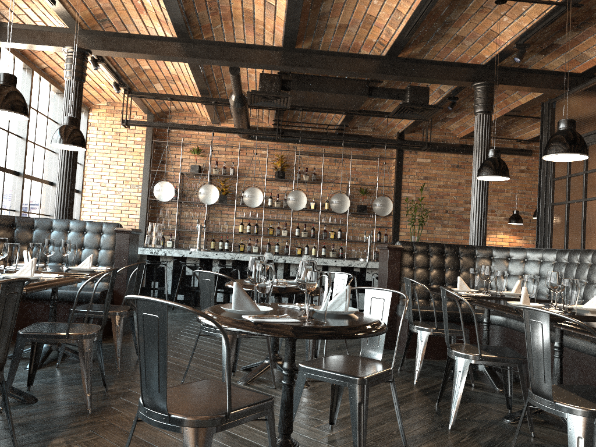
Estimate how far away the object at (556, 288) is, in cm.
339.4
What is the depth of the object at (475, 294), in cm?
430.4
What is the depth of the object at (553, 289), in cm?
361.2
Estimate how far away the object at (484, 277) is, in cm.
464.4
